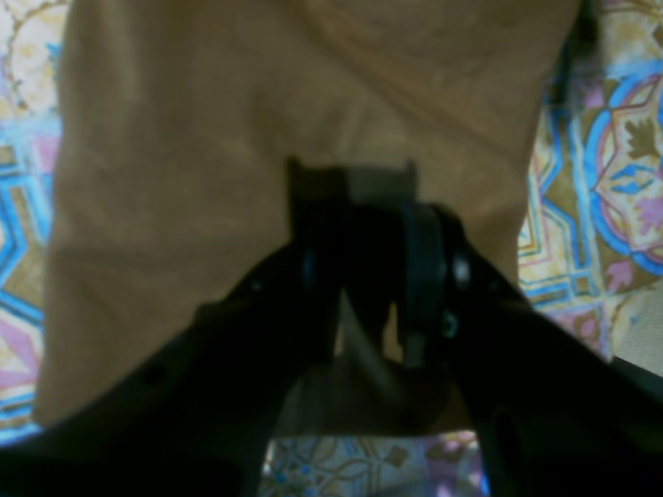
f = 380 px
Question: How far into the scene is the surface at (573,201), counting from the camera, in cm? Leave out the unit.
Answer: 15

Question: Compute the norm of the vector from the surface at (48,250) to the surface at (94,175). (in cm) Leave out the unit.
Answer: 3

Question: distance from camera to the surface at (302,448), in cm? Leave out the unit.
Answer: 14

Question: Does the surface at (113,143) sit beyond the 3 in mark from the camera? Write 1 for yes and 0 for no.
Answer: 1

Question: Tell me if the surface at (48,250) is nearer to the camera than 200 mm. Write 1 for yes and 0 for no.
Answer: 1

